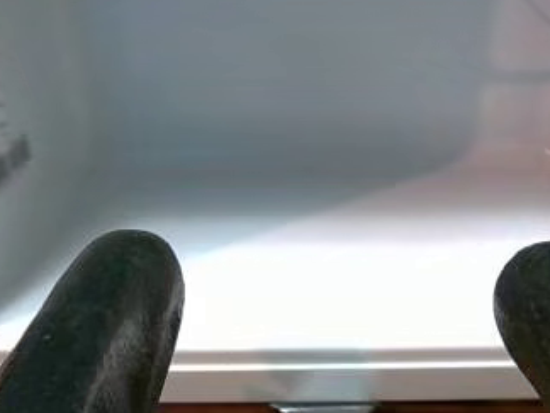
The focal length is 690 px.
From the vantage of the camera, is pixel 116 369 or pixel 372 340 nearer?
pixel 116 369

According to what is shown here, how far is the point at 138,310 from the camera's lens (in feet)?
0.267

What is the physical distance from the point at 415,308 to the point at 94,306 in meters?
0.282

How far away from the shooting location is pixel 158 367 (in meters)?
0.088

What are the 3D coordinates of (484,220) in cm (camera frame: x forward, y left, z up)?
(41.3, -12.9, -0.8)

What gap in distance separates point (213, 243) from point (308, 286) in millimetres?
68

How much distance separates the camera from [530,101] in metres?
0.453

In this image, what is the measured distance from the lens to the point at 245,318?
0.337 metres

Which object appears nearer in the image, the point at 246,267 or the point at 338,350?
the point at 338,350

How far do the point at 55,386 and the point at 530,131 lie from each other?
0.443 meters

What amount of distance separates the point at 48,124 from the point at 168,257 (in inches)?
13.78

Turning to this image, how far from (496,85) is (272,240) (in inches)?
7.40

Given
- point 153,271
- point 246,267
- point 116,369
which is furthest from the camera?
point 246,267

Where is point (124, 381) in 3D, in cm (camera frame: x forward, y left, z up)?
(7.2, 1.6, -1.9)

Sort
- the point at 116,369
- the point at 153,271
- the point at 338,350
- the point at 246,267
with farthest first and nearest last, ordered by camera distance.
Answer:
the point at 246,267
the point at 338,350
the point at 153,271
the point at 116,369

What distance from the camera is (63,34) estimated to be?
433mm

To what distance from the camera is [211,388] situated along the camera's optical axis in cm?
32.0

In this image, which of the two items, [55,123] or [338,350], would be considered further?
[55,123]

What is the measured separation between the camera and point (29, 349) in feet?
0.226

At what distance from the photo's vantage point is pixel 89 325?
72 millimetres

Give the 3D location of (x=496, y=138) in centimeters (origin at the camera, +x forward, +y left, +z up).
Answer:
(46.4, -15.2, 4.6)

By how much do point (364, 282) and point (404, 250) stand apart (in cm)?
3.9

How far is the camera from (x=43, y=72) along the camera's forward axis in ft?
1.366
